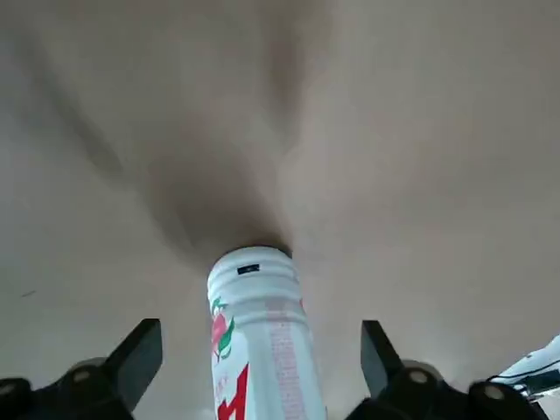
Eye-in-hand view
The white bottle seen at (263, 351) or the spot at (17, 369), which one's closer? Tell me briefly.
The white bottle seen at (263, 351) is nearer.
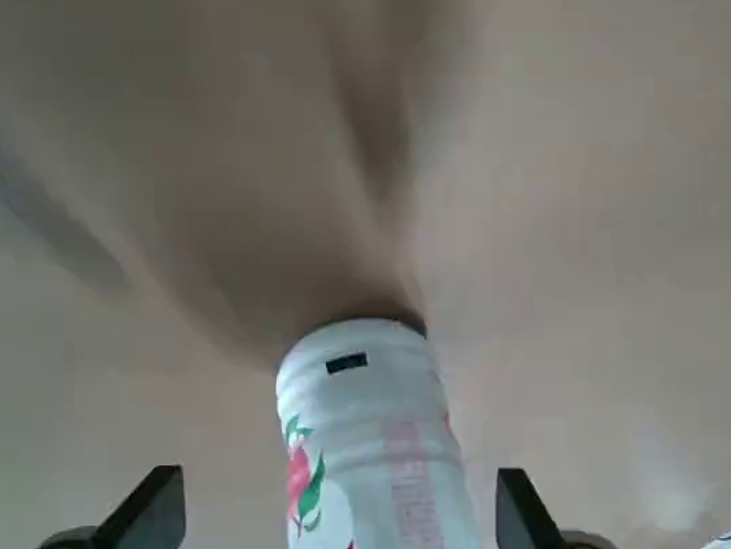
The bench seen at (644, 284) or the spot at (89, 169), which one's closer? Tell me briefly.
The spot at (89, 169) is nearer.
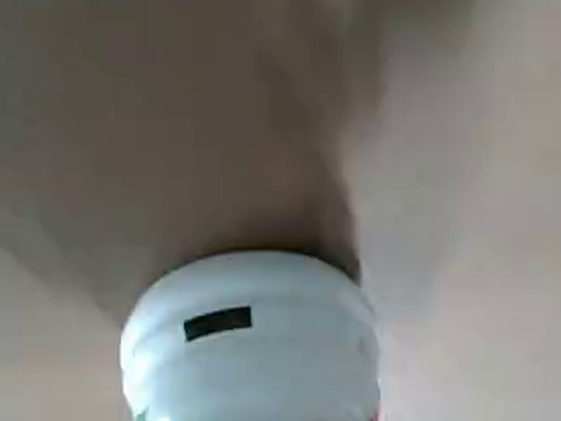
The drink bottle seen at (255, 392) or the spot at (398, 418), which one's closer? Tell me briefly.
The drink bottle seen at (255, 392) is nearer.
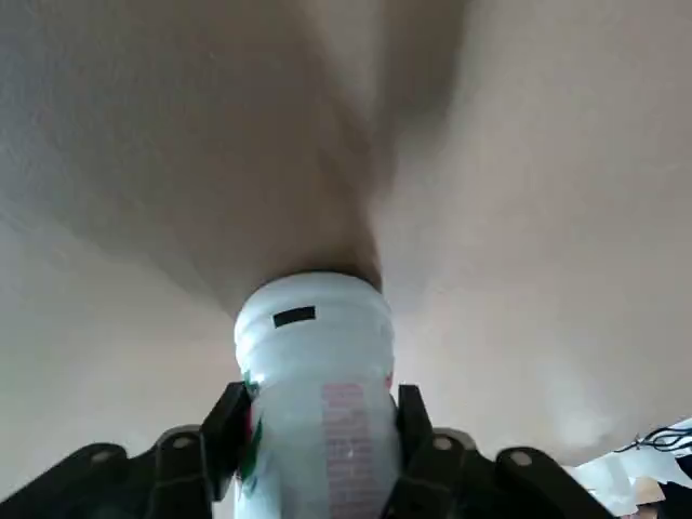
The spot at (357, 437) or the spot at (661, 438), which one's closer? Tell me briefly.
The spot at (357, 437) is nearer.
